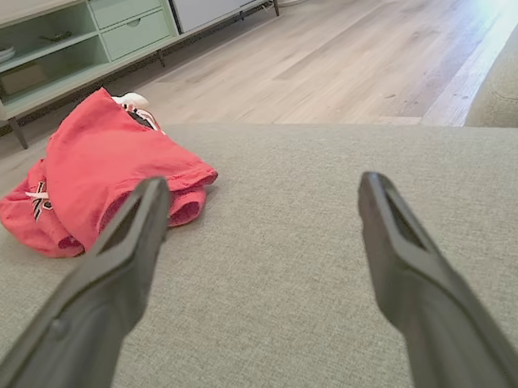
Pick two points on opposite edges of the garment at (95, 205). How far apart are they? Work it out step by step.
Physical span ~ 14.4 cm
Edge pixels: (49, 257), (164, 132)
Span in the image = sqrt((164 - 49)**2 + (257 - 132)**2) = 170 px
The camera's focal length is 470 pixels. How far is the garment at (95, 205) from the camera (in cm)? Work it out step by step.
Depth = focal length * physical span / span in the image = 470 * 14.4 / 170 = 39.8 cm
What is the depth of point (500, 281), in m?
0.233
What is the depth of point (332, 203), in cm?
33.7
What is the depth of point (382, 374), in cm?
20.8
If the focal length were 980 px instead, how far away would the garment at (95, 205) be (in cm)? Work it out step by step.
Depth = focal length * physical span / span in the image = 980 * 14.4 / 170 = 83.0 cm
